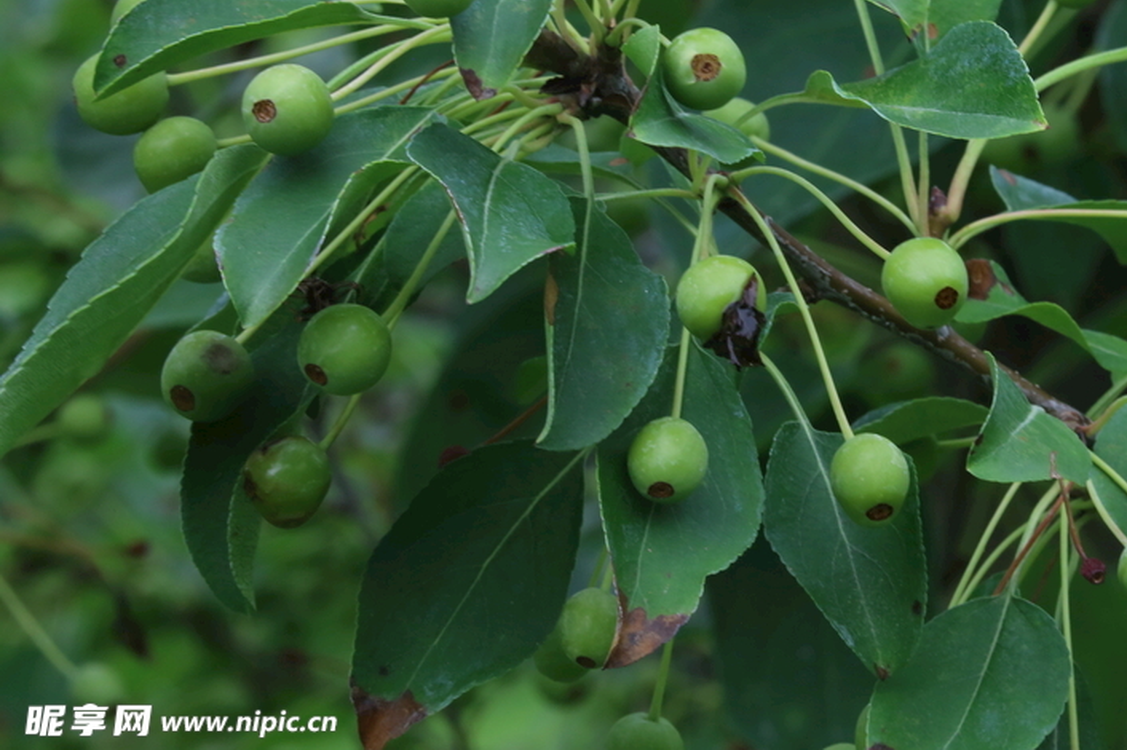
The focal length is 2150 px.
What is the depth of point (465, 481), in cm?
25.8
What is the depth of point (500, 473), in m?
0.260
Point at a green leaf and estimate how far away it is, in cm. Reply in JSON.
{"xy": [688, 524], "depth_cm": 23.3}
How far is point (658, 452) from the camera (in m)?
0.227
